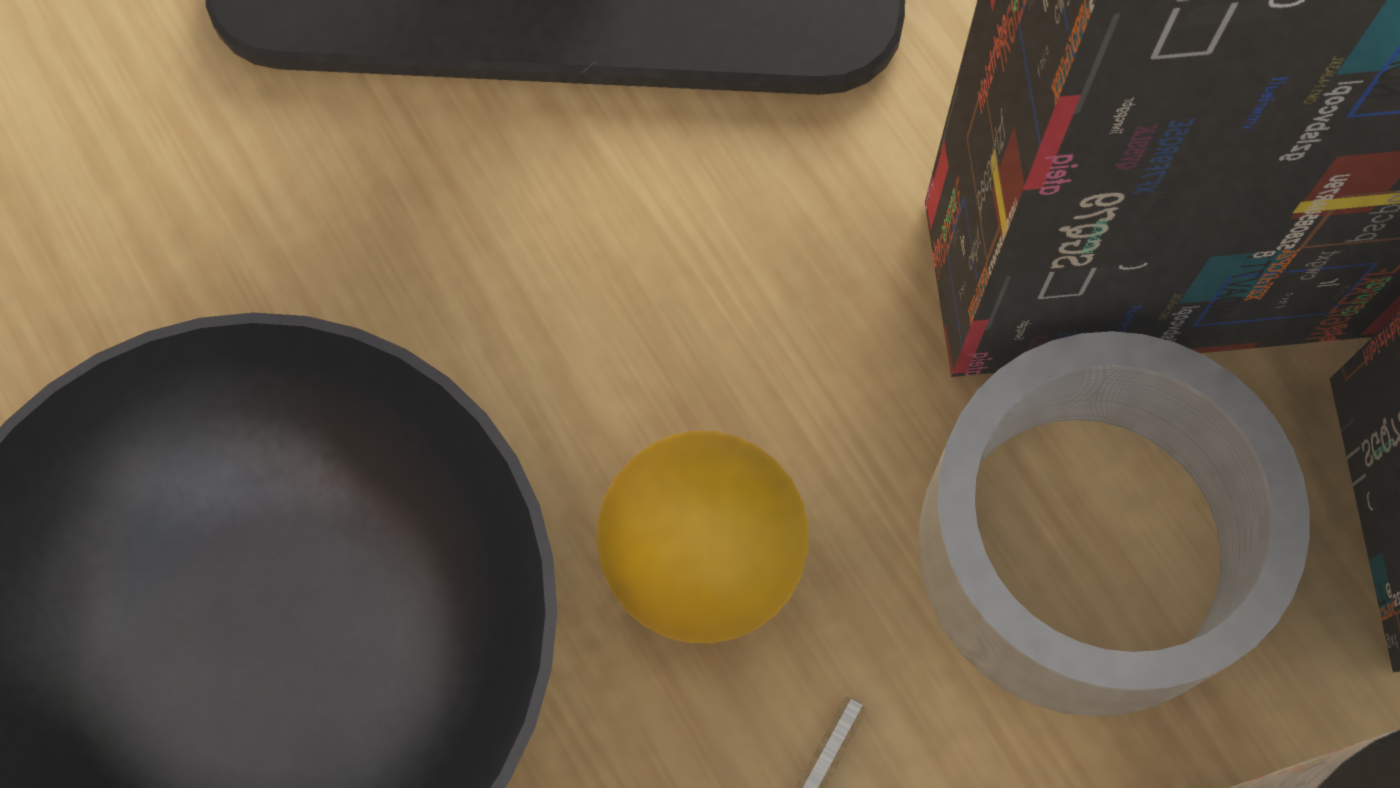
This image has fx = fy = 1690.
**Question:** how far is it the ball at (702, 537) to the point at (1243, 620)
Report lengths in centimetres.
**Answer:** 13.7

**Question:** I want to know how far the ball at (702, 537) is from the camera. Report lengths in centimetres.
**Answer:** 42.6

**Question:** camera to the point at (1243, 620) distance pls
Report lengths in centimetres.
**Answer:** 42.5

